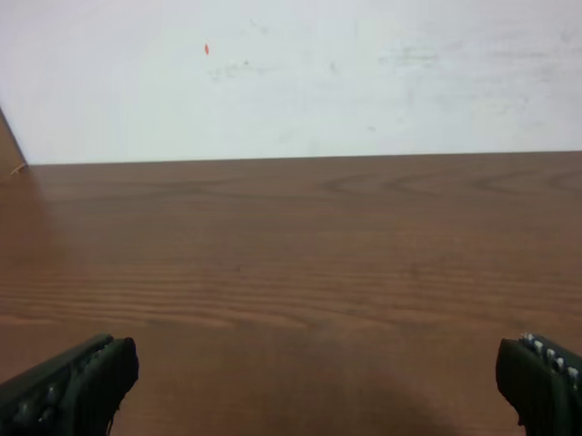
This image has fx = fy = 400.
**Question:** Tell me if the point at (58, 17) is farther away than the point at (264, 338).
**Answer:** Yes

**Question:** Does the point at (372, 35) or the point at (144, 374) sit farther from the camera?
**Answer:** The point at (372, 35)

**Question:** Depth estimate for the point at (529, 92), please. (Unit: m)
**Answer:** 0.527 meters

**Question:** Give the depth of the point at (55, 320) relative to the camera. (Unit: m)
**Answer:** 0.362 meters

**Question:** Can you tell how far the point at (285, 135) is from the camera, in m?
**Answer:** 0.608 meters

